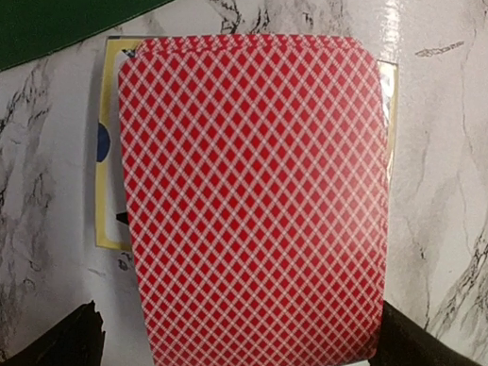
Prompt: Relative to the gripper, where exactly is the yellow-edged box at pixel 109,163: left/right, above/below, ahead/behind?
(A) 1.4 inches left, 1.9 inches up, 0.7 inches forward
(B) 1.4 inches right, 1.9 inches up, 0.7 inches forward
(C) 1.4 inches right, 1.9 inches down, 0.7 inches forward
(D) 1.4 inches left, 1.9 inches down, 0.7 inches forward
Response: A

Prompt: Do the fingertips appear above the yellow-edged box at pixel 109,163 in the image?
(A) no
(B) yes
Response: A

